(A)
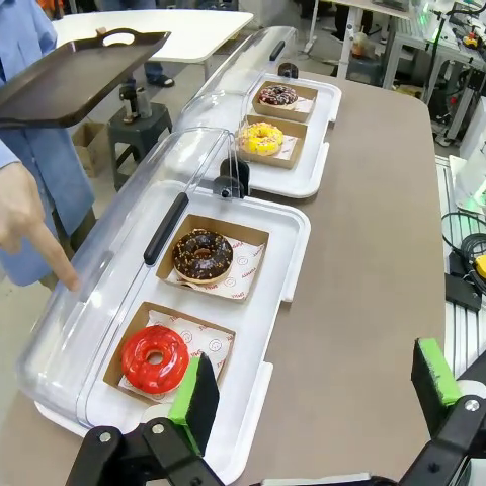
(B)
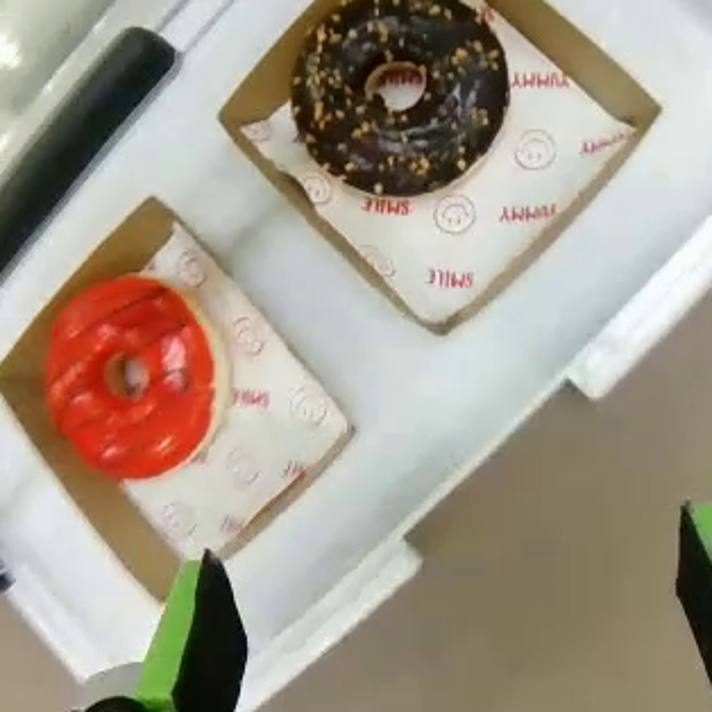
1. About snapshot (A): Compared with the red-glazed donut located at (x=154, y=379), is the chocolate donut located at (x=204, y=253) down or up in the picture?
Up
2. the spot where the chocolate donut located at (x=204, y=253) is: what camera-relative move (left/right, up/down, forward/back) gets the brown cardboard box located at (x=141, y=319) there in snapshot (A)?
Right by 8.0 centimetres; up by 9.2 centimetres; forward by 6.3 centimetres
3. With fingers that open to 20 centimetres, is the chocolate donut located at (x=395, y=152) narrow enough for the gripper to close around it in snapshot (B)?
Yep
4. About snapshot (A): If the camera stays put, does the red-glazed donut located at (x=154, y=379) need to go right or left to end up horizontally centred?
Right
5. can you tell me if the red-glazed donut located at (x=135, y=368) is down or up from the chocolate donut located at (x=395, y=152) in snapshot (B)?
Down
